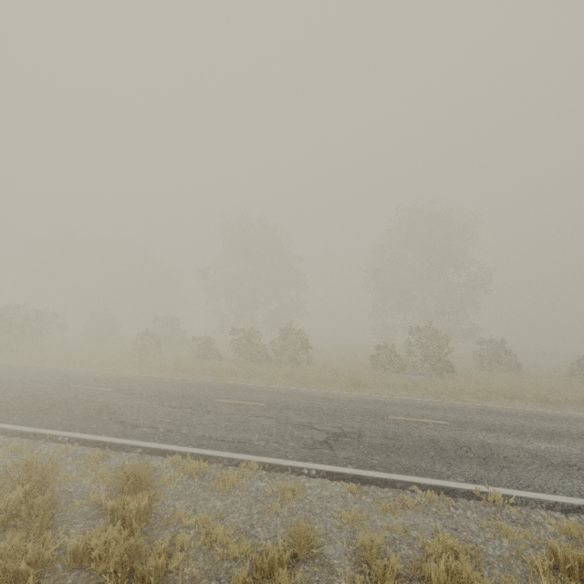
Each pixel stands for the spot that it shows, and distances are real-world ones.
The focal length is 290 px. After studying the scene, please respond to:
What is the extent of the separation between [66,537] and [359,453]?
211 inches

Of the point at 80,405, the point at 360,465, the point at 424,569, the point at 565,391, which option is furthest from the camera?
the point at 565,391

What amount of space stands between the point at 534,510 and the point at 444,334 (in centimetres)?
1666

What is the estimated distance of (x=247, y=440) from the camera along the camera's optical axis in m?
7.10

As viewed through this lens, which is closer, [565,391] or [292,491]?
[292,491]

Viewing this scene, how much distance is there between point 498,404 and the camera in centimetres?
1298

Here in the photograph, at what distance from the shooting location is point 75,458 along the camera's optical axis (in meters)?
6.18

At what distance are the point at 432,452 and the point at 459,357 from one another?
32.0 metres

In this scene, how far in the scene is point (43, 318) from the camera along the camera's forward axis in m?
22.2

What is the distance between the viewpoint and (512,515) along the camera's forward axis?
4988mm

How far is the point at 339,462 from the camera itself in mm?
6266

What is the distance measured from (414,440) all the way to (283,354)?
14.1 m

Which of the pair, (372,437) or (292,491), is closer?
(292,491)

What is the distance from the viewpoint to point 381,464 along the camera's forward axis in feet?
20.5

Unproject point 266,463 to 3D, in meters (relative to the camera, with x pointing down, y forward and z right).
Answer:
(3.60, 6.14, -0.53)

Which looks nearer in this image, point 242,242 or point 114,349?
point 114,349

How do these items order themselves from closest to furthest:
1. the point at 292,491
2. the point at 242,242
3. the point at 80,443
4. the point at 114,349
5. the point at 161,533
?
the point at 161,533
the point at 292,491
the point at 80,443
the point at 114,349
the point at 242,242

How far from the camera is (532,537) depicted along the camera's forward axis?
449cm

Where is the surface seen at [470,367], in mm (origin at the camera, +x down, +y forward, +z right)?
(6264, 24297, 14844)

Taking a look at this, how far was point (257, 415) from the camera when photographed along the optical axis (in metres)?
8.81
